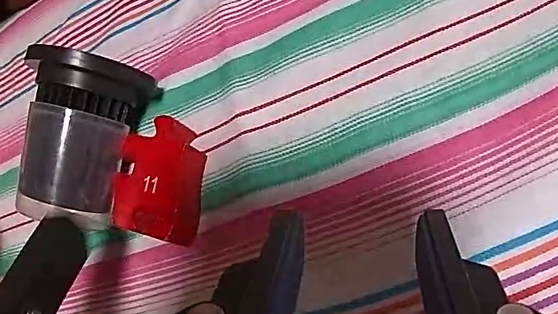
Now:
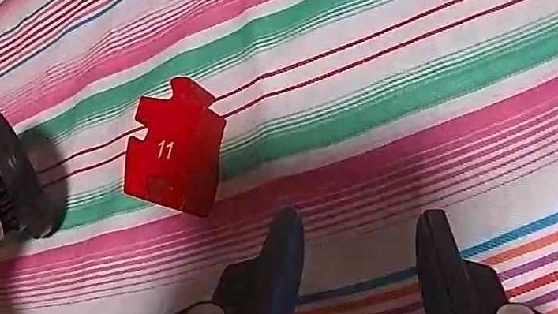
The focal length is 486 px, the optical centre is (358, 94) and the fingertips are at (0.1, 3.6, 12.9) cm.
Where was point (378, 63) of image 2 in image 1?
[348, 99]
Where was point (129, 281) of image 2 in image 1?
[121, 306]
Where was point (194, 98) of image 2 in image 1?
[176, 135]
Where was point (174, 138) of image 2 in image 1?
[158, 174]
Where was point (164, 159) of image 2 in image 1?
[149, 193]
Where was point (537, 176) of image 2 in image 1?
[496, 204]
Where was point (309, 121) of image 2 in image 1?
[287, 155]
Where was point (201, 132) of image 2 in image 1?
[183, 167]
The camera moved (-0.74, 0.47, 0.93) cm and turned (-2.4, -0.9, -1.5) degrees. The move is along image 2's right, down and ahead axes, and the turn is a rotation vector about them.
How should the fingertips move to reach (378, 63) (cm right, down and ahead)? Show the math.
In image 1: (348, 99)
Lens distortion: small
Corrected for the turn = (348, 99) rotated by (2.4, 0.9, 1.5) degrees = (356, 78)
Shift in x = 356 - 378 = -22 px
Pixels from centre = 356 - 358 = -2 px
Depth = (focal length × move right - pixels from centre × move ahead) / shift = (486 × (-0.74) - (-2) × 0.93) / (-22) = (-359.64 - (-1.86)) / (-22) = -357.78 / (-22) = 16.3 cm
Right of the camera = (x - centre x) × depth / focal length = (378 - 358) × 16.3 / 486 = 0.7 cm
Down from the camera = (y - centre y) × depth / focal length = (63 - 94) × 16.3 / 486 = -1.0 cm
Offset = (right, down, depth) - fingertips = (0.7, -1.0, 16.3) - (0.1, 3.6, 12.9) = (0.6, -4.6, 3.4) cm
Between the fingers? no
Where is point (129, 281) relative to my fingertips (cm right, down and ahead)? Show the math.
In image 1: (121, 306)
Lens distortion: too large to triangulate
Depth by eye ≈ 15.5 cm
Right of the camera ≈ -8.4 cm
Down from the camera ≈ 6.9 cm
Offset = (right, down, depth) - fingertips = (-8.4, 6.9, 15.5) - (0.1, 3.6, 12.9) = (-8.5, 3.3, 2.6) cm
Between the fingers? no
